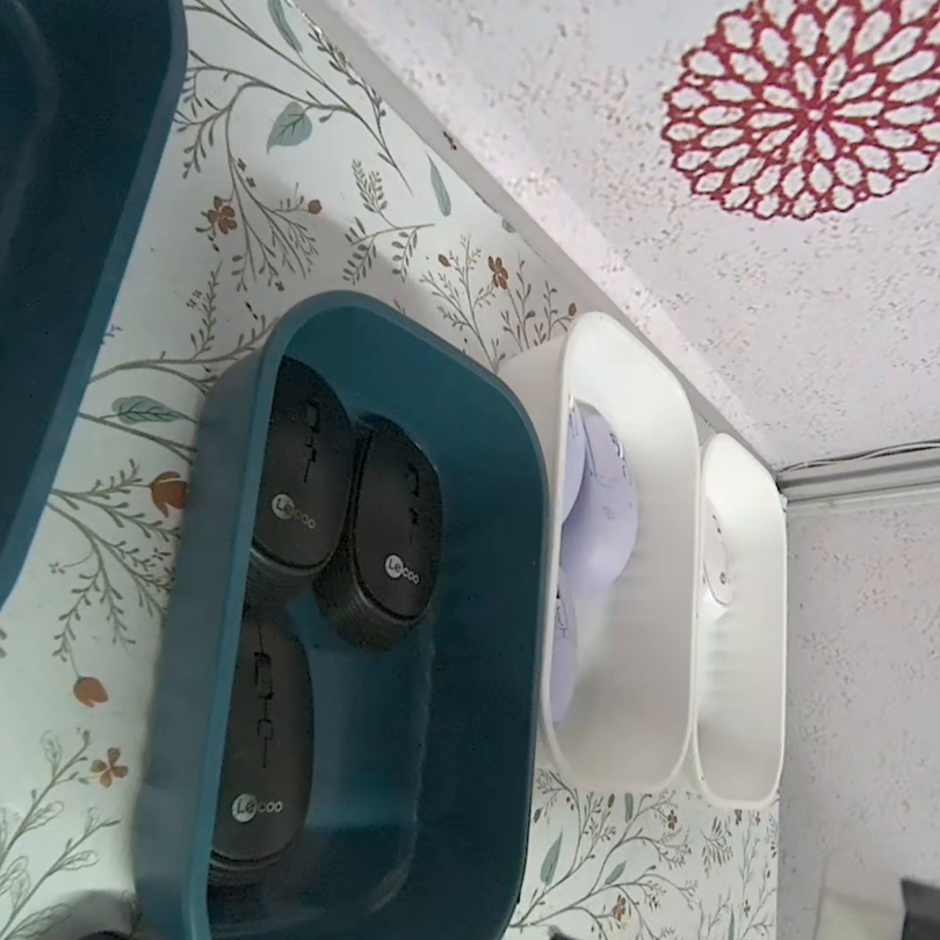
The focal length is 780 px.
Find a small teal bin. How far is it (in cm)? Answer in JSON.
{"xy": [381, 911], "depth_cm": 35.4}
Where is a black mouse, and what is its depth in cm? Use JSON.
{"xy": [265, 786], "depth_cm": 28.3}
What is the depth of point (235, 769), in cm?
27.5
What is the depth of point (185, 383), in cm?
30.4
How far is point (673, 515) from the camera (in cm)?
52.0
